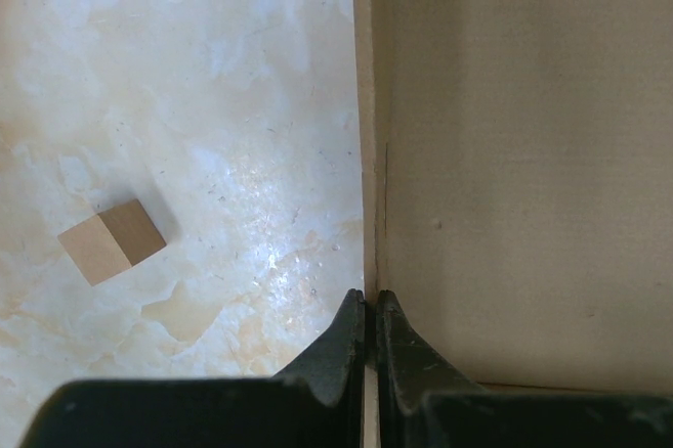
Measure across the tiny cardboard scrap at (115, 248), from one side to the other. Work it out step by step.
True span ≈ 2.4 cm
Edges: (97, 214), (127, 269)
Span in pixels = sqrt((127 - 97)^2 + (269 - 214)^2) = 63 px
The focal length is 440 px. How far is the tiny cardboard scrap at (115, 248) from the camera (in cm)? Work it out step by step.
Depth = focal length * true span / span in pixels = 440 * 2.4 / 63 = 16.8 cm
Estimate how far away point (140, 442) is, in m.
0.03
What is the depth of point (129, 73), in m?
0.18
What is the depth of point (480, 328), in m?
0.19
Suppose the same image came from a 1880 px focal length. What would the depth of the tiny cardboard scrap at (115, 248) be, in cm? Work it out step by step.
Depth = focal length * true span / span in pixels = 1880 * 2.4 / 63 = 71.6 cm
